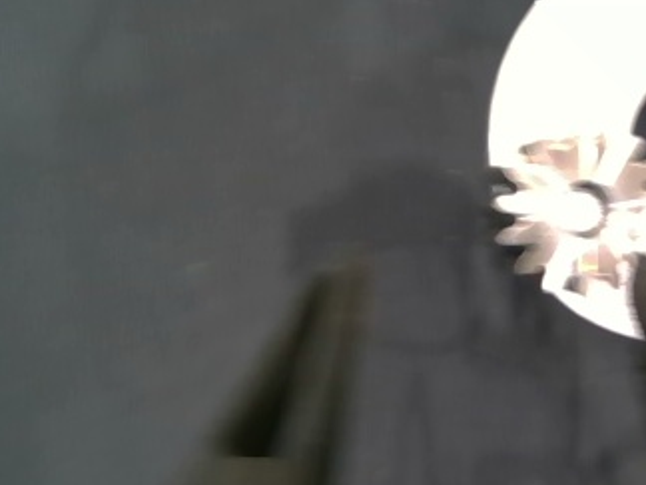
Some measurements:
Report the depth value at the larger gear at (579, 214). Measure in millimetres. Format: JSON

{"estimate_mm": 184}

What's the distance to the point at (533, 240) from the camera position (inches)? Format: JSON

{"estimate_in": 7.3}

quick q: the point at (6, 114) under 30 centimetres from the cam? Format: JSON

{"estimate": true}

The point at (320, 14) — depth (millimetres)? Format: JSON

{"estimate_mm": 215}

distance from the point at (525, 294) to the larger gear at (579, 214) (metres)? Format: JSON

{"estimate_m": 0.042}

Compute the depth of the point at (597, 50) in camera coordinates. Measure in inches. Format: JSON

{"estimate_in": 7.9}

